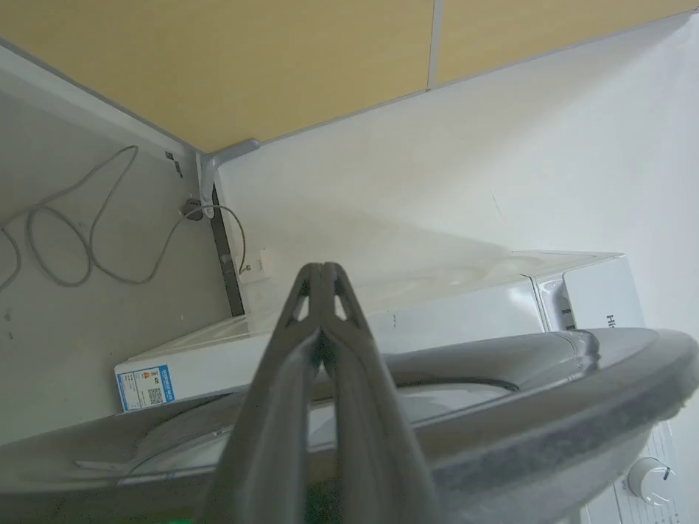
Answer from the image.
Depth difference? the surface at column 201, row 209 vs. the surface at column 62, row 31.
Roughly 54.6 centimetres.
